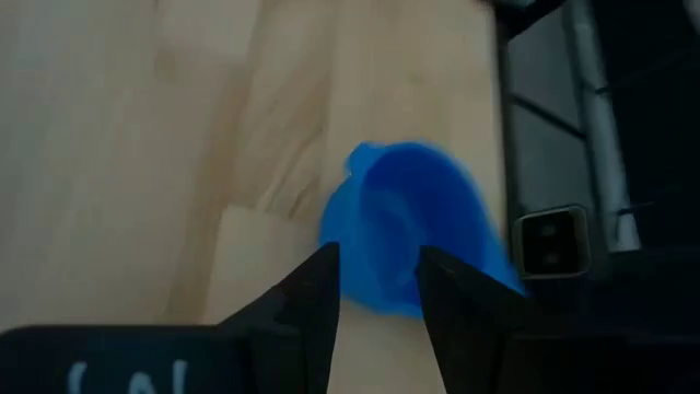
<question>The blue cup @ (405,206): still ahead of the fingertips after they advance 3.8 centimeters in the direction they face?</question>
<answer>Yes</answer>
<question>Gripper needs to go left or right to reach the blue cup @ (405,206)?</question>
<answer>Right</answer>
